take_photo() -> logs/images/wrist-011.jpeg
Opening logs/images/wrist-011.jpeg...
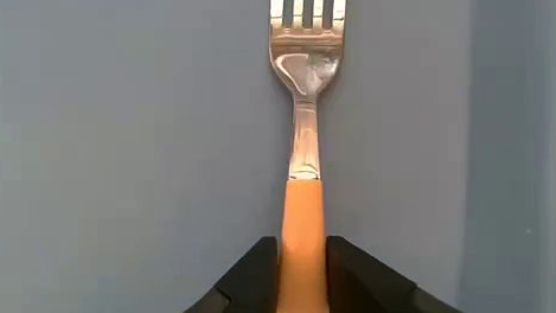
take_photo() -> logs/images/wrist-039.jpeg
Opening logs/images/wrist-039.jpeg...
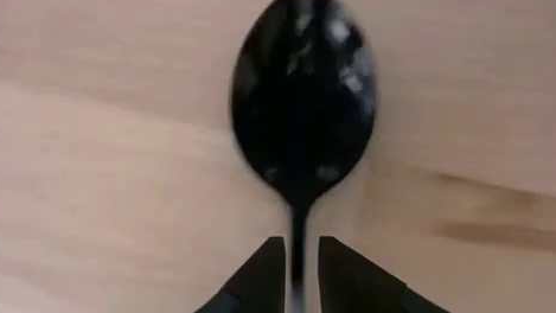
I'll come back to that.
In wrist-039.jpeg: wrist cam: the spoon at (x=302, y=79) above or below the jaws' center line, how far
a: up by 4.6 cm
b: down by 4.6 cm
a
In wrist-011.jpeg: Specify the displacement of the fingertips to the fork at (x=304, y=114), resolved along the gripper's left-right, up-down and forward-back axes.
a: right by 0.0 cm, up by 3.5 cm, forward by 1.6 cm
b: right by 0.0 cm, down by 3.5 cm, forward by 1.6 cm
a
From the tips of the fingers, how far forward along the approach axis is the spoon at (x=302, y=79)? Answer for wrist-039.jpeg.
1.1 cm
